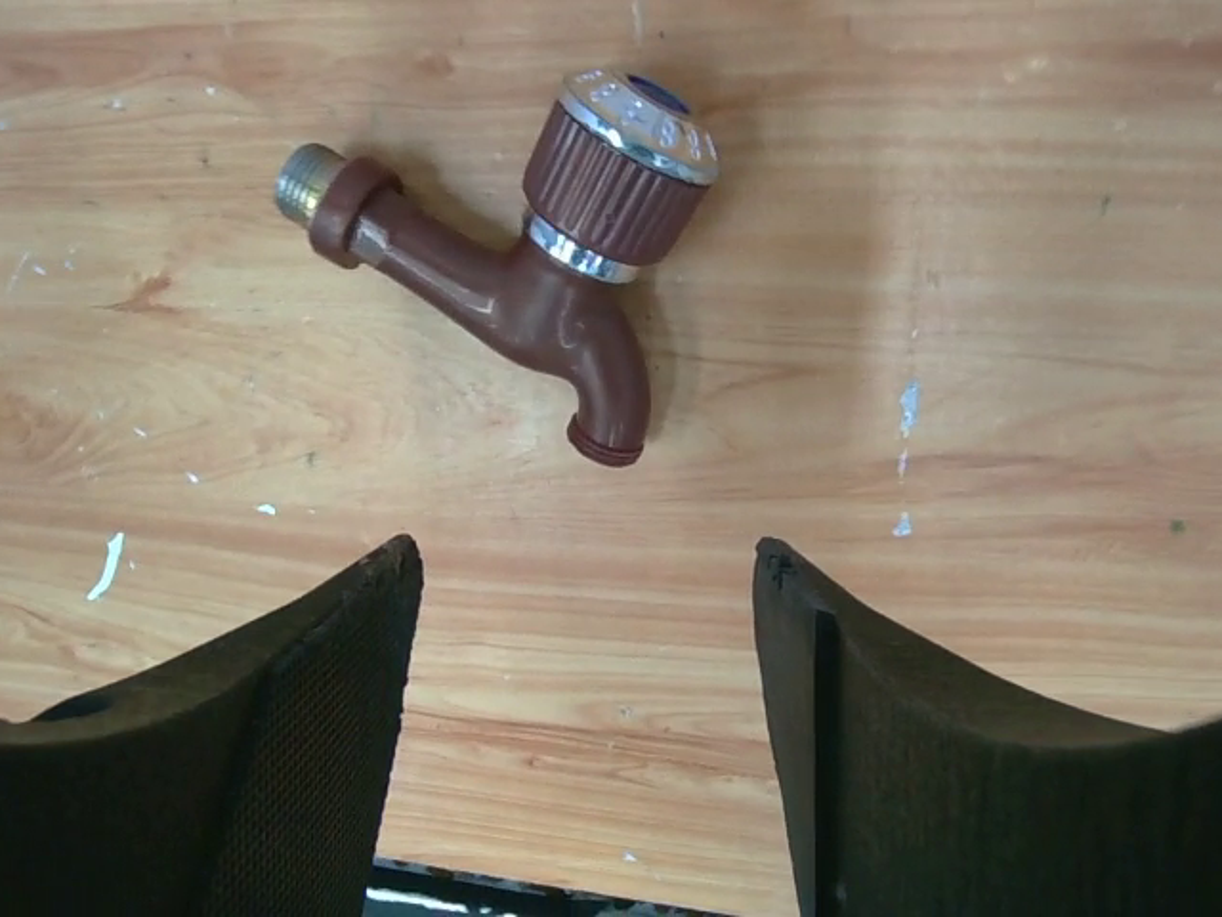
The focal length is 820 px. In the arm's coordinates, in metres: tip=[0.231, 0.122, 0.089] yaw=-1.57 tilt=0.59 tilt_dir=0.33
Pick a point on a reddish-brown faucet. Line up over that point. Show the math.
Reddish-brown faucet: at (537, 287)
Spot straight below the gripper: (662, 438)
Gap right in the picture ≈ -0.025 m
Gap up in the picture ≈ 0.043 m
Picture right, in the arm's axes = (cos(yaw), sin(yaw)) = (cos(-1.57), sin(-1.57)) = (0.001, -1.000)
Picture up, in the arm's axes = (-sin(yaw), cos(yaw)) = (1.000, 0.001)
Move = gap right · picture right + gap up · picture up = -0.025 · (0.001, -1.000) + 0.043 · (1.000, 0.001) = (0.043, 0.025) m
Goal = tip + move = (0.231, 0.122) + (0.043, 0.025) = (0.274, 0.147) m
Length of the move = √(0.043² + 0.025²) = 0.050 m
Already lined up (within 0.02 m)? 0.050 ≥ 0.02, so no
